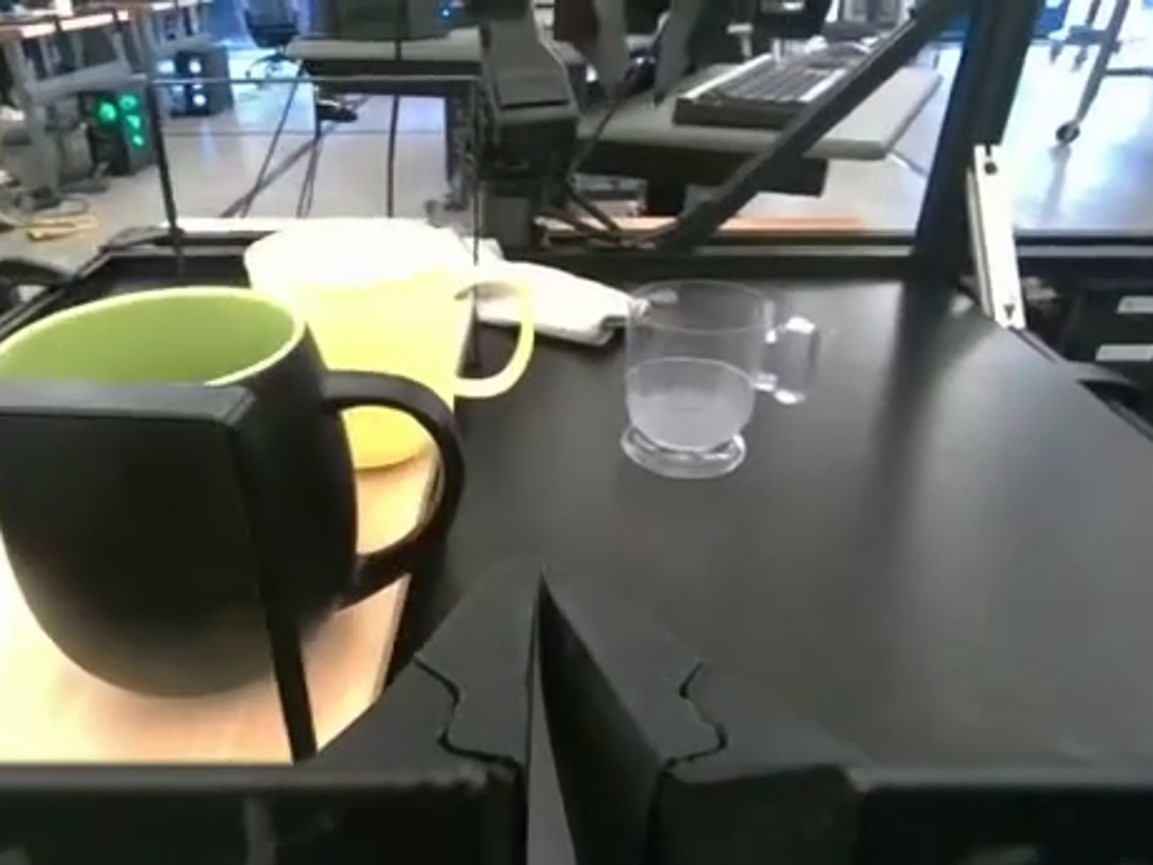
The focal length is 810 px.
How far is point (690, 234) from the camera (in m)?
0.734
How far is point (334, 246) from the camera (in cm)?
36.6
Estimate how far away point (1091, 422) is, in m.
0.483
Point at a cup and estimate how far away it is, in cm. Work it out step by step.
Pixel: (179, 525)
Opposite edges: (14, 564), (352, 374)
Size in pixels = sqrt((352 - 14)^2 + (564 - 374)^2) = 388 px
True size: about 11.0 cm
Depth = focal length * true size / size in pixels = 810 * 11.0 / 388 = 23.0 cm
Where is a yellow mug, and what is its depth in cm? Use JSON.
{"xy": [372, 277], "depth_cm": 33.4}
